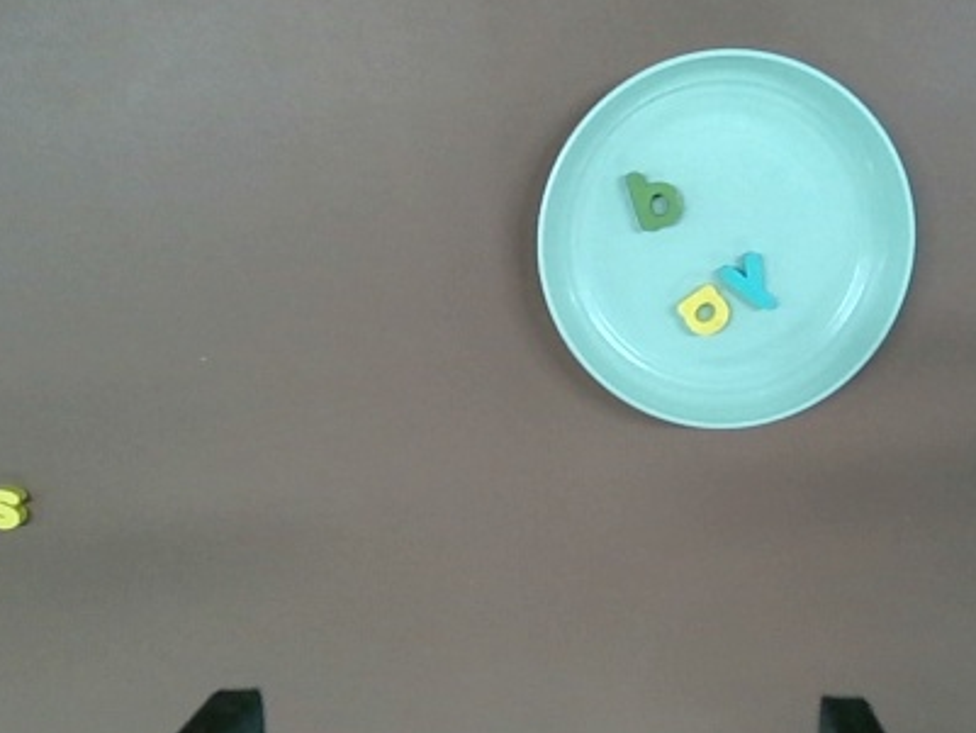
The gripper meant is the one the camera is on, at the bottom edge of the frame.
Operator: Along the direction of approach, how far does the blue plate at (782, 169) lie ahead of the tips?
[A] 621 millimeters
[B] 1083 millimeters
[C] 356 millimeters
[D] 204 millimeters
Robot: [C] 356 millimeters
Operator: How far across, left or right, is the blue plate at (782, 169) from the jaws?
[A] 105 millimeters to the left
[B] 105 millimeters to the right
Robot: [B] 105 millimeters to the right
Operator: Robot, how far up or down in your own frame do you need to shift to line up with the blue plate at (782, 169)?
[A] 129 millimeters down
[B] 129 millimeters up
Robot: [B] 129 millimeters up
